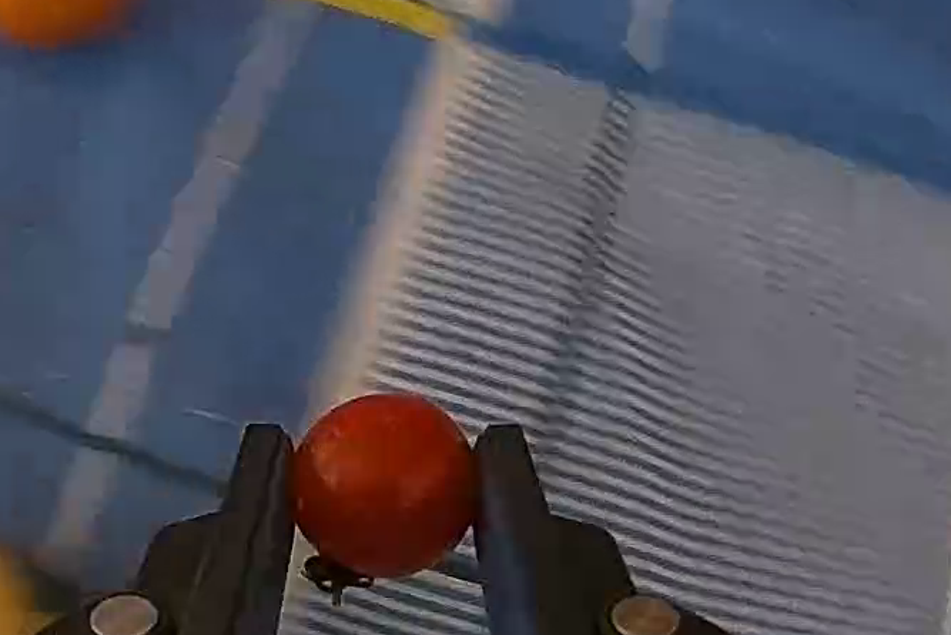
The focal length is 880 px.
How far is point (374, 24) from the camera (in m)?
0.190
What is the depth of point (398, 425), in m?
0.114
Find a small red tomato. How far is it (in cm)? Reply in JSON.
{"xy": [387, 471], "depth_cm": 11.0}
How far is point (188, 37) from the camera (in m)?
0.189
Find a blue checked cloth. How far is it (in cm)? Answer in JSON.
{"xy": [640, 40], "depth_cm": 18.8}
